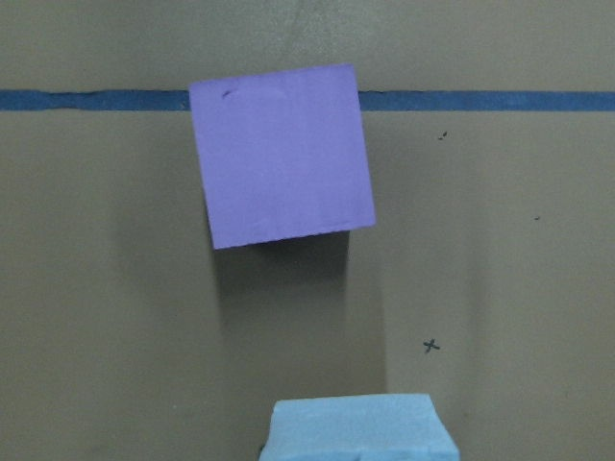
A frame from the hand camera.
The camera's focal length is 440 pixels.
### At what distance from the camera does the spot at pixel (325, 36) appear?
Somewhere near 218 mm.

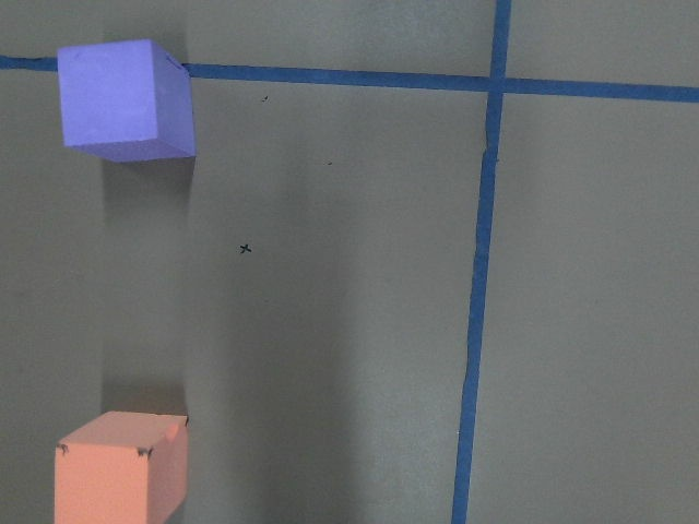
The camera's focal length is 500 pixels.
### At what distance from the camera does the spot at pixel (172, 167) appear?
Somewhere near 362 mm.

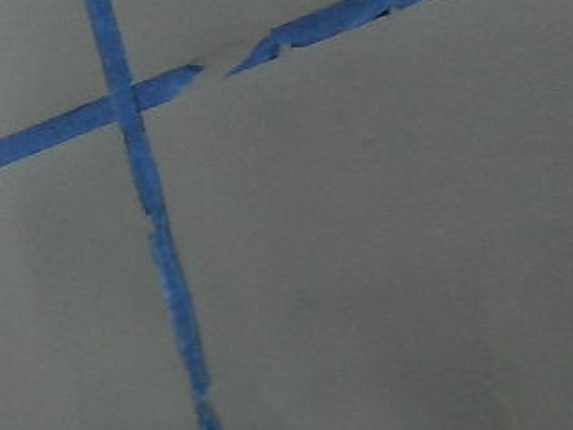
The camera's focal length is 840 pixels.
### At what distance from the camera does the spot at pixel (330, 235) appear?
Somewhere near 274 mm.

